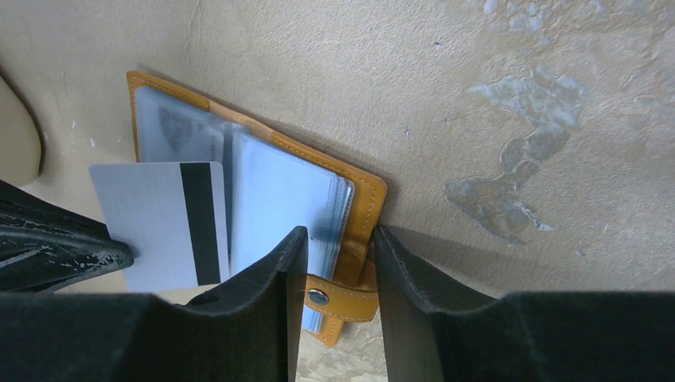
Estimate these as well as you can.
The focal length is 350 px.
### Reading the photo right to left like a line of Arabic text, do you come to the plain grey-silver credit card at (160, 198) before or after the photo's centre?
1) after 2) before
1

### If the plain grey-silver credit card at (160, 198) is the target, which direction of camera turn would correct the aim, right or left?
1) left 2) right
1

